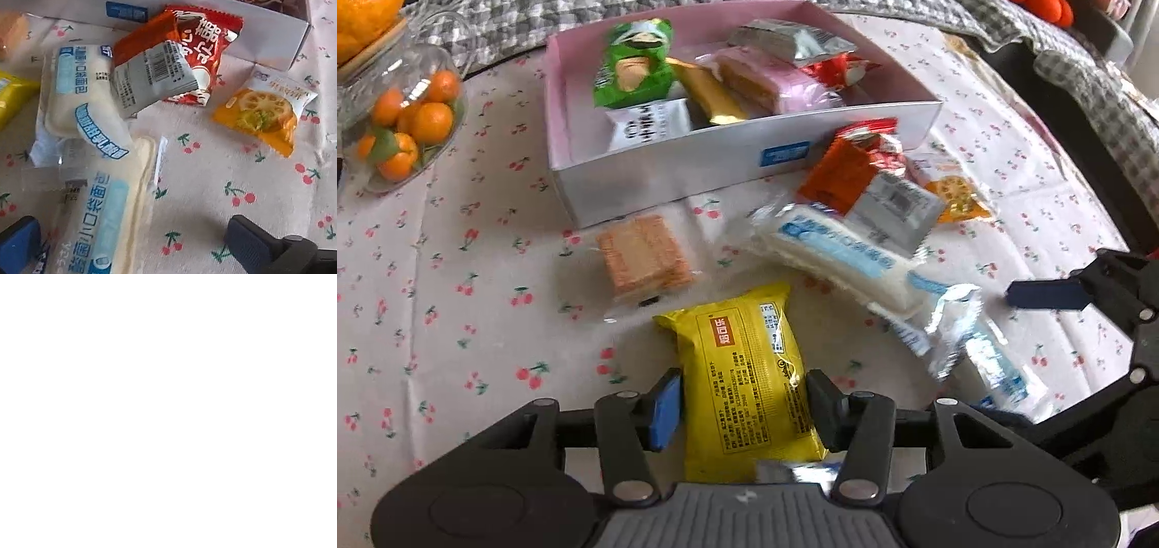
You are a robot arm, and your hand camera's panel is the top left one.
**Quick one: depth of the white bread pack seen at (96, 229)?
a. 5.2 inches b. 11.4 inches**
a. 5.2 inches

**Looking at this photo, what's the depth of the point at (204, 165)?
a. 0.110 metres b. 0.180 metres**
b. 0.180 metres

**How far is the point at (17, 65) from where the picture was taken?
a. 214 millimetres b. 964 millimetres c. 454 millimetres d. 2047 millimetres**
a. 214 millimetres

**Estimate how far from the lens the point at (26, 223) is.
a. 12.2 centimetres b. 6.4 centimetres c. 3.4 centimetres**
a. 12.2 centimetres

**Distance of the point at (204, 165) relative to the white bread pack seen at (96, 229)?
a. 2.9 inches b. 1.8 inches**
a. 2.9 inches

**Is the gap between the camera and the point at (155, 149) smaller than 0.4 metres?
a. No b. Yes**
b. Yes

